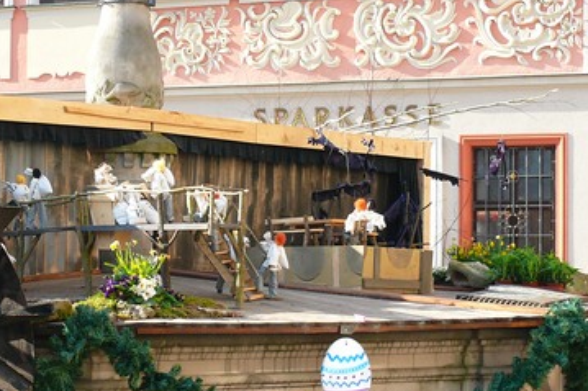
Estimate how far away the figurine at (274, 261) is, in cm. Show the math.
Edges: (274, 232), (274, 298)
True size ≈ 37.3 cm
Size in pixels = 298 - 232 = 66 px
Focal length ≈ 1340 px
Depth = focal length · true size / size in pixels = 1340 · 37.3 / 66 = 757.3 cm
